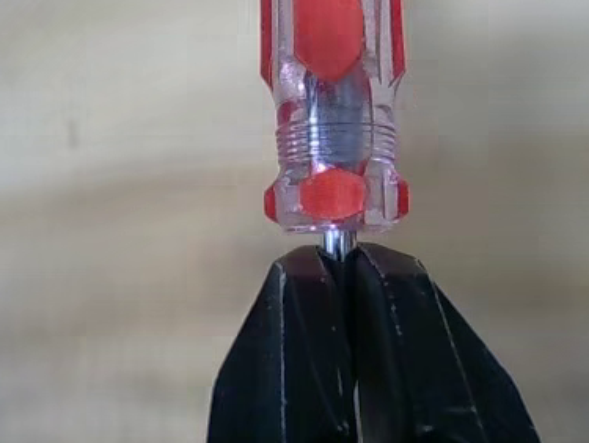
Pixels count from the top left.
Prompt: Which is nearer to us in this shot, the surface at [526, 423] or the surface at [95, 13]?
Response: surface at [526, 423]

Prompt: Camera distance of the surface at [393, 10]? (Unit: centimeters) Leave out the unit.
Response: 10.1

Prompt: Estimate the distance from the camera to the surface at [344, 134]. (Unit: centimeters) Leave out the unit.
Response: 9.6

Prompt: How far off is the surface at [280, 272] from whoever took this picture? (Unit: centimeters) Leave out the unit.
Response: 9.1

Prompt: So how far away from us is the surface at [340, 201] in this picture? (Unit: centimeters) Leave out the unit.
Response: 9.1

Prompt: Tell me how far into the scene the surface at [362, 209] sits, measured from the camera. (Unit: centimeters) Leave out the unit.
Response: 9.1

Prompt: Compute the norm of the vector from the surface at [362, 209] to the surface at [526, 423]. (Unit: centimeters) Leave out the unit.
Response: 3.7

